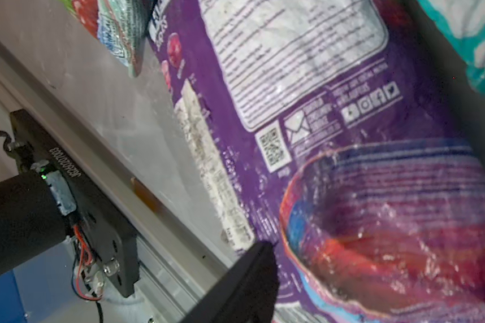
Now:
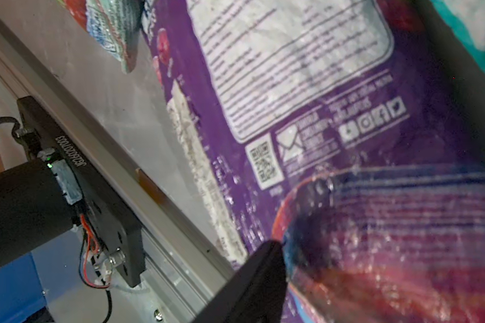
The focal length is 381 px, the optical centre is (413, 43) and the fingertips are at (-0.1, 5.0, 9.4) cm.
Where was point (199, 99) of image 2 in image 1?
[210, 94]
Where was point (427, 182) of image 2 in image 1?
[418, 153]
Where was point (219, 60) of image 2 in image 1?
[231, 57]
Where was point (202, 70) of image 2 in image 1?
[214, 67]
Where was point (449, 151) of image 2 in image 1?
[437, 127]
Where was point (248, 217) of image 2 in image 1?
[257, 201]
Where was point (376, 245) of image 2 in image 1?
[375, 212]
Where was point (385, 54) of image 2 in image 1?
[381, 45]
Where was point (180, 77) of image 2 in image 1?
[192, 76]
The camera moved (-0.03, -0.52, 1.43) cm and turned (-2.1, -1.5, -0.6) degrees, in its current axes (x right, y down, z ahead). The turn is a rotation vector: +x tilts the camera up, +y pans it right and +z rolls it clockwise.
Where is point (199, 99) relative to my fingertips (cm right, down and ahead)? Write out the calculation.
Same point in image 1: (210, 94)
Lens distortion: small
Corrected for the turn = (210, 94) rotated by (2.1, 1.5, 0.6) degrees = (223, 77)
Parallax in x = 223 - 199 = 24 px
Pixels from centre = 223 - 413 = -190 px
Depth = (focal length × move right - pixels from centre × move ahead) / parallax = (381 × (-0.03) - (-190) × 1.43) / 24 = (-11.43 - (-271.7)) / 24 = 260.27 / 24 = 10.8 cm
Right of the camera = (x - centre x) × depth / focal length = (199 - 413) × 10.8 / 381 = -6.1 cm
Down from the camera = (y - centre y) × depth / focal length = (99 - 43) × 10.8 / 381 = 1.6 cm
Offset = (right, down, depth) - fingertips = (-6.1, 1.6, 10.8) - (-0.1, 5.0, 9.4) = (-6.0, -3.4, 1.4) cm
Between the fingers? no
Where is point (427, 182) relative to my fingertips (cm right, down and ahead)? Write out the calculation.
Same point in image 1: (418, 153)
Lens distortion: small
Corrected for the turn = (418, 153) rotated by (2.1, 1.5, 0.6) degrees = (427, 138)
Parallax in y = 138 - 182 = -44 px
Pixels from centre = 138 - 43 = 95 px
Depth = (focal length × move down - pixels from centre × move ahead) / parallax = (381 × (-0.52) - 95 × 1.43) / (-44) = (-198.12 - 135.85) / (-44) = -333.97 / (-44) = 7.6 cm
Right of the camera ≈ 0.3 cm
Down from the camera ≈ 2.6 cm
Offset = (right, down, depth) - fingertips = (0.3, 2.6, 7.6) - (-0.1, 5.0, 9.4) = (0.4, -2.4, -1.8) cm
Between the fingers? no
